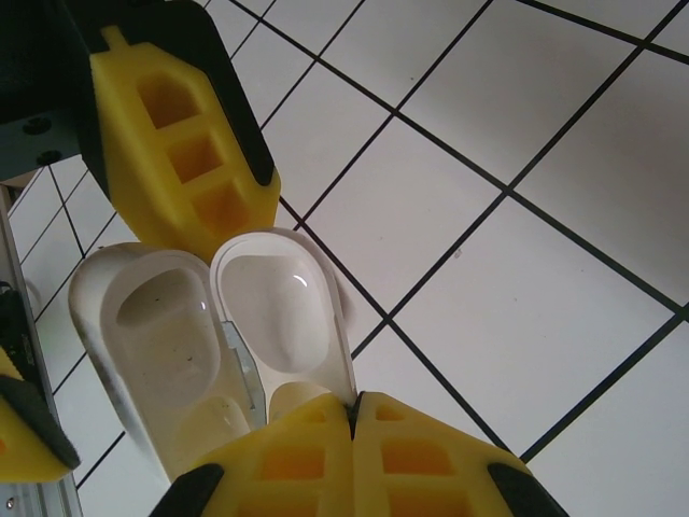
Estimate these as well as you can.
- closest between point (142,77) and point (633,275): point (142,77)
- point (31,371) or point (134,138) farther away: point (31,371)
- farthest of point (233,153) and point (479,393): point (479,393)
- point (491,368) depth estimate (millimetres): 217
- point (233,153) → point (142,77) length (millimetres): 21
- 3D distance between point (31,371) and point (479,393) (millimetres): 445
